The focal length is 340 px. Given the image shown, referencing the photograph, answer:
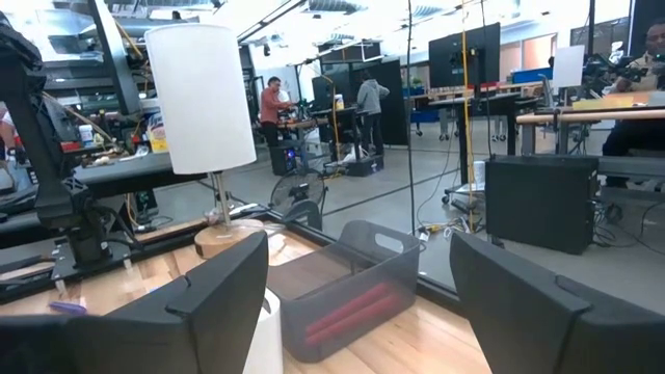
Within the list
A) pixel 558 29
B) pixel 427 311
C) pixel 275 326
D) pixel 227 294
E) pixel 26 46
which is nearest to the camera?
pixel 227 294

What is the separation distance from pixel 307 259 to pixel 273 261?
0.434ft

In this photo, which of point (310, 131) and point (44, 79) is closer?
point (44, 79)

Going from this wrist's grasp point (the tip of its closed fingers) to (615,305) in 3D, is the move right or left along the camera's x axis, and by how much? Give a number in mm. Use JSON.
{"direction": "right", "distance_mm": 42}

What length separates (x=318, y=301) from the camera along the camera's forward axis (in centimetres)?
34.3

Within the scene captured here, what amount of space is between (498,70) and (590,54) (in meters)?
0.55

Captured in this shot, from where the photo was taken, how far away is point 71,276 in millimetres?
606

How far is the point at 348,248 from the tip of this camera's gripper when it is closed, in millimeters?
428

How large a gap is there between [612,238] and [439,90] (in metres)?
1.70

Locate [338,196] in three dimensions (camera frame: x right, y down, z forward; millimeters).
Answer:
(67, 87, 3767)

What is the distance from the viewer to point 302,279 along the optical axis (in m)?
0.49

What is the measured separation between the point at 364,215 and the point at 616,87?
207.0 cm

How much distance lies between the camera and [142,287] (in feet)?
1.86

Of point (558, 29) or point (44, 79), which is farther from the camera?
point (558, 29)

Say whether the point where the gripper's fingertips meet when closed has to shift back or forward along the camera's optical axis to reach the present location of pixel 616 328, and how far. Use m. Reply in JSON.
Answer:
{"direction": "back", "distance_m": 0.056}

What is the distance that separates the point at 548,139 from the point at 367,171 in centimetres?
222.8

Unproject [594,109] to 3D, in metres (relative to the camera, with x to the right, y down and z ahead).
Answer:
(1.606, -0.486, 2.042)

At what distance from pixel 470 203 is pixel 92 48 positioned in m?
5.14

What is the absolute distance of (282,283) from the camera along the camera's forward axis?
46.9 centimetres

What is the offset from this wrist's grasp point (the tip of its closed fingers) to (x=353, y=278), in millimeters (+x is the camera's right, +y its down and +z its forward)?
(13, 78, 252)

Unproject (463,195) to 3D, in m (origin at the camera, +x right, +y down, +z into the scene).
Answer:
(1.169, 0.060, 2.993)

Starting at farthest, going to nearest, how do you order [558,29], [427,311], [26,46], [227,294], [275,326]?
[558,29]
[26,46]
[427,311]
[275,326]
[227,294]

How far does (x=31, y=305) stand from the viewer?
551mm

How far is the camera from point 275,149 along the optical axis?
4.60 m

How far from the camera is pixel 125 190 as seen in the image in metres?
0.94

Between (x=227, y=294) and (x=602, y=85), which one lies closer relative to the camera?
(x=227, y=294)

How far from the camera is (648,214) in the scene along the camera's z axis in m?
2.44
